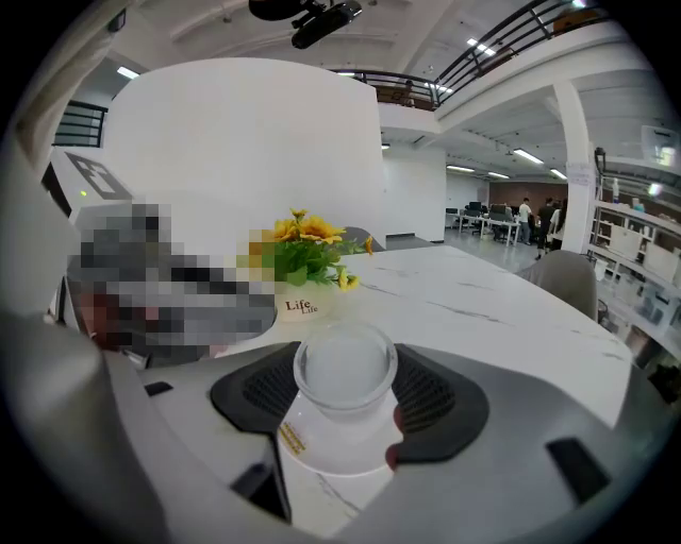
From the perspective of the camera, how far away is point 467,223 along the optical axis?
197.48 inches

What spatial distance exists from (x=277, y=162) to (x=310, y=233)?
3.726 feet

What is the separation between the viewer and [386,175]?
3.74 m

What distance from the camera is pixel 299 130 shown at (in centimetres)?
97.4

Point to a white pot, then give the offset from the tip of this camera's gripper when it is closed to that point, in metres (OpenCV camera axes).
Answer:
(303, 306), offset (-0.057, 0.010, 0.146)

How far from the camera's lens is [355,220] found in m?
1.27

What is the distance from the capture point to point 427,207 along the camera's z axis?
397.9cm

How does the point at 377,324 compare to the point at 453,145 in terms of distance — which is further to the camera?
the point at 453,145

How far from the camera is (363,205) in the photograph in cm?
125.3

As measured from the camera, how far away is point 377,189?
124.4 cm

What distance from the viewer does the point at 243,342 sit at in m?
0.22

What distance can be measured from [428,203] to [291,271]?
475.7 centimetres

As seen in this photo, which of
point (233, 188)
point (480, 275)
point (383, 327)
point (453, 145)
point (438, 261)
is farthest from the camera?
point (453, 145)

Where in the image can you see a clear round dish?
[346,368]

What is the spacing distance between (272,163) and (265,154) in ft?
0.30

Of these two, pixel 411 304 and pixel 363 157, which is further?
pixel 363 157

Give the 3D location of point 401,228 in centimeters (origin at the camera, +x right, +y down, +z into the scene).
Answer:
(157.7, -105.7, 417.5)

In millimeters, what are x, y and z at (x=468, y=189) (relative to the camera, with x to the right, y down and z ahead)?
(4493, -2813, 4592)

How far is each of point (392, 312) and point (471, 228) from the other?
679.4cm
